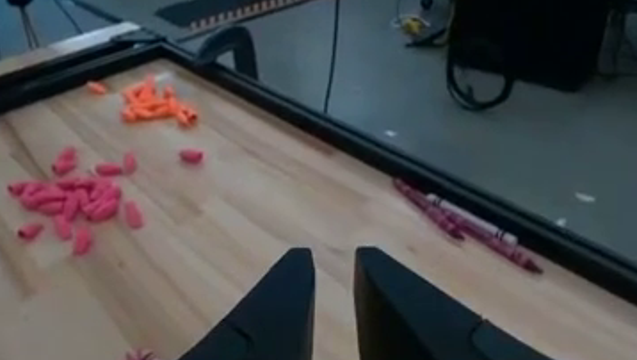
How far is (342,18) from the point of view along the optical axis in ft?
10.628

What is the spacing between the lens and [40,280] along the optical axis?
1.435ft

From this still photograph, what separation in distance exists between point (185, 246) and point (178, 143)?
0.553 ft

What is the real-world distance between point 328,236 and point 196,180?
149 millimetres

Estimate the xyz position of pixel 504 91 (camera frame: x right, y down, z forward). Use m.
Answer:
(0.713, -0.342, 2.279)

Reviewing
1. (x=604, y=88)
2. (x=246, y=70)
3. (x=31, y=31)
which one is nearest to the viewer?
(x=246, y=70)

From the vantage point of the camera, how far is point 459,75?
8.163 feet

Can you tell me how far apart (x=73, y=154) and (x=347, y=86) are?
2.006 m

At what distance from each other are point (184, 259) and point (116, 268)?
2.11 inches

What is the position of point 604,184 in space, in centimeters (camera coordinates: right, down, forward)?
(88.9, 1.3, 186.7)

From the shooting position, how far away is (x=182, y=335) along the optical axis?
0.392m

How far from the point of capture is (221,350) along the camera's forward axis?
0.065 m

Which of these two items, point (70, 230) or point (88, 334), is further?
point (70, 230)

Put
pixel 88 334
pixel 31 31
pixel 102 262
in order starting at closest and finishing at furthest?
pixel 88 334
pixel 102 262
pixel 31 31

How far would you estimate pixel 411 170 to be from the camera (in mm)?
522

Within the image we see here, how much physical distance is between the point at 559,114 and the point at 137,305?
6.984ft

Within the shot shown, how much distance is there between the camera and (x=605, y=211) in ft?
5.765

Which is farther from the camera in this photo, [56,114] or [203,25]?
[203,25]

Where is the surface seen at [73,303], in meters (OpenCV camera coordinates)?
(-0.181, 0.091, 0.417)

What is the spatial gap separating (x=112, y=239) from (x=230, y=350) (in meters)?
0.445

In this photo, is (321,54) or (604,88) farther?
(321,54)

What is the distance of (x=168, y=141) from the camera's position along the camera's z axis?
0.607 metres

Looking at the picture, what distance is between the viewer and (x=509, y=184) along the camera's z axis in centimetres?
187.7
